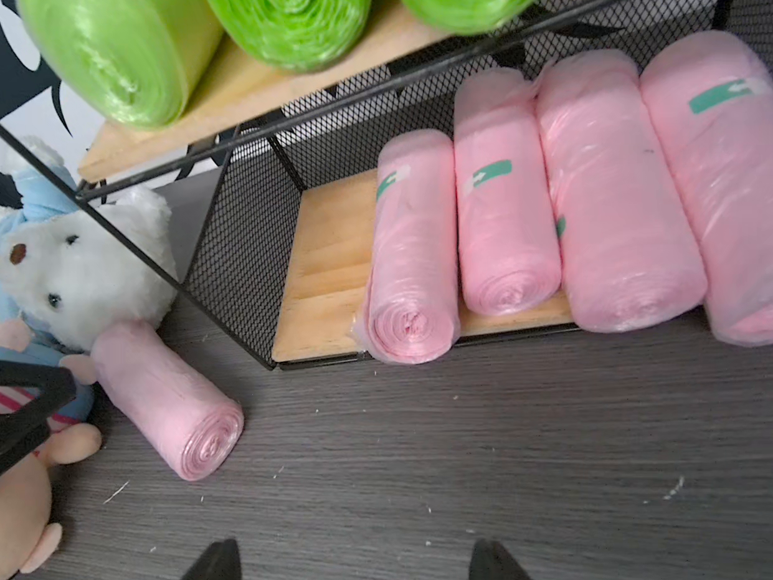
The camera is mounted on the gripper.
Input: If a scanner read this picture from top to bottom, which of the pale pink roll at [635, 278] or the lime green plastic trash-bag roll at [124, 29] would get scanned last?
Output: the pale pink roll
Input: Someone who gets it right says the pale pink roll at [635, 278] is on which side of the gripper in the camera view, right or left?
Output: right
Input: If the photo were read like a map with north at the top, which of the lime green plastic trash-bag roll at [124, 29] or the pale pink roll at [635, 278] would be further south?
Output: the pale pink roll
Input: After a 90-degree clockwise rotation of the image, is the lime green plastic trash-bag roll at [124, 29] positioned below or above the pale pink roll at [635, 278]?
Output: above
